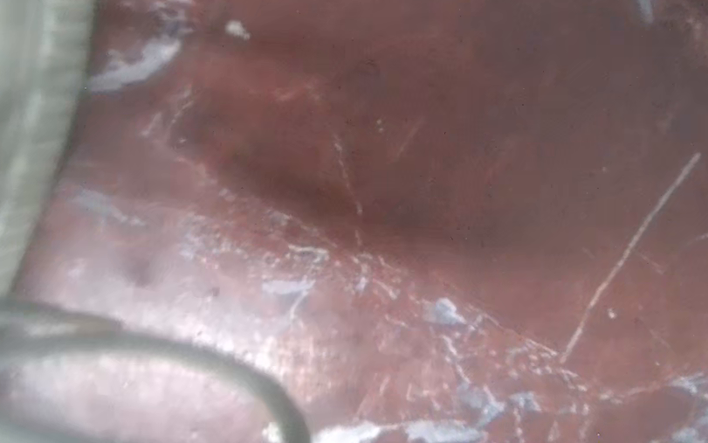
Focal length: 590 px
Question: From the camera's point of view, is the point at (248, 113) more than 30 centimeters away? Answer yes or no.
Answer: no

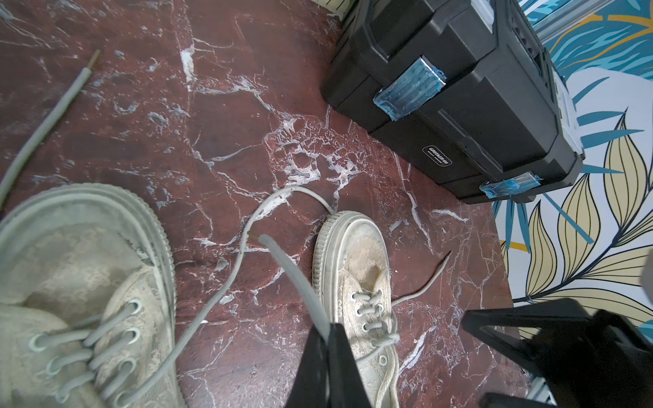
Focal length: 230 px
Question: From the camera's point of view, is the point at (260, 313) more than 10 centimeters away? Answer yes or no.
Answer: yes

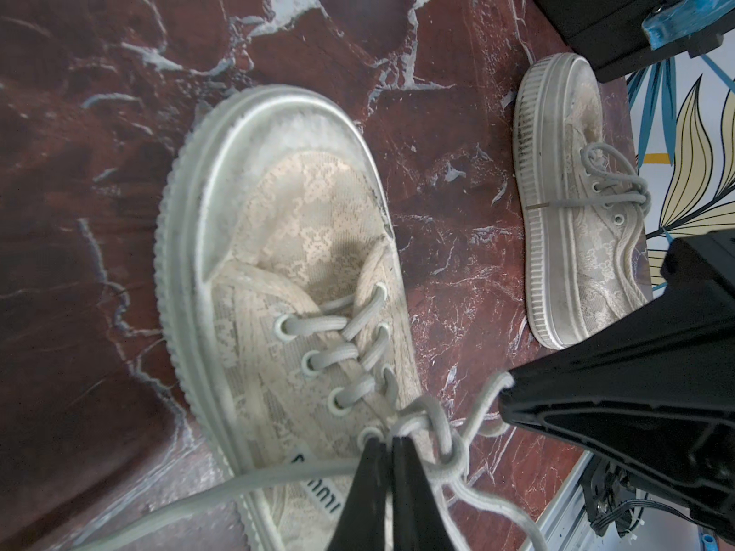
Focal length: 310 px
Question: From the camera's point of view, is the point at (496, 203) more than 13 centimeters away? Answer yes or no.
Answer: yes

